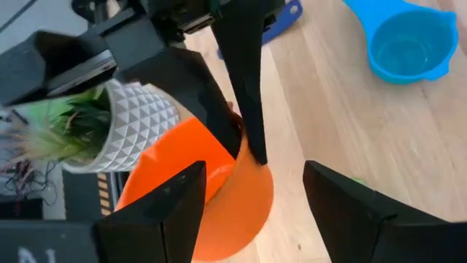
The Euclidean distance from the gripper fingertips to the blue measuring cup at 411,30 is twenty-six centimetres.
